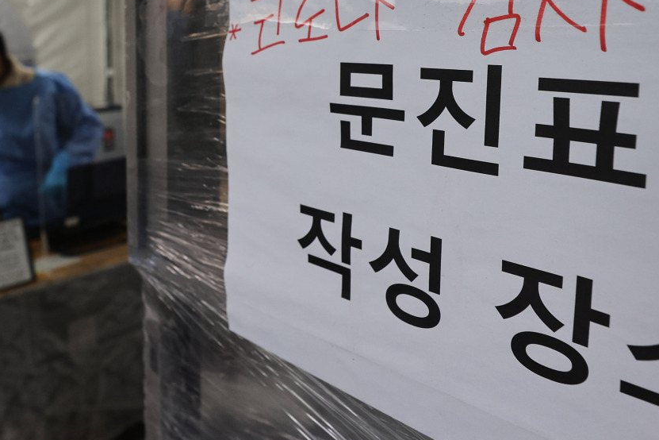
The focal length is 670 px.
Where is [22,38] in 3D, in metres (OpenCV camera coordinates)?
(-1.97, -1.16, 4.22)

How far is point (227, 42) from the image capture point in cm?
59

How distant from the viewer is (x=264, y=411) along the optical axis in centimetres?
68

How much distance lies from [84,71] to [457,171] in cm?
468

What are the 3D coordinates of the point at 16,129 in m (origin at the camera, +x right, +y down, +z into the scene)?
(-1.29, -0.37, 2.72)

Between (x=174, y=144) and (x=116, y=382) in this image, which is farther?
(x=116, y=382)

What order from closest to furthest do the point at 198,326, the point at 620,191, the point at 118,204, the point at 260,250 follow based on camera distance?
the point at 620,191, the point at 260,250, the point at 198,326, the point at 118,204

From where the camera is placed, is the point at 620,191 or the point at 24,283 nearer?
the point at 620,191

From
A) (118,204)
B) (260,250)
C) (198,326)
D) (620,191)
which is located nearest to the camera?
(620,191)

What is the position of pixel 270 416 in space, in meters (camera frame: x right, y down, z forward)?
(-0.06, 0.19, 0.67)

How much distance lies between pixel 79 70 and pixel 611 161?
4.75m

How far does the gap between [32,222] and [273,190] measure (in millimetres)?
2412

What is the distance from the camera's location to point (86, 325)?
93.6 inches

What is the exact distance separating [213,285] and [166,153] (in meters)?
0.15

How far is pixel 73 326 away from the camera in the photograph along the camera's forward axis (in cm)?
233

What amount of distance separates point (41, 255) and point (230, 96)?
2036 millimetres

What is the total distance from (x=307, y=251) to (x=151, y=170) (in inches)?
10.2

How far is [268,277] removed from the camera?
1.99 feet

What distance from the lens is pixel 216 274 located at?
0.68 metres

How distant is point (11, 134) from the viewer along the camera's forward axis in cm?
271

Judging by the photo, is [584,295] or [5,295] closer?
[584,295]

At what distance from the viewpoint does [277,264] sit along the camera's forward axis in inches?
23.3

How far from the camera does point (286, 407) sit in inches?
25.4
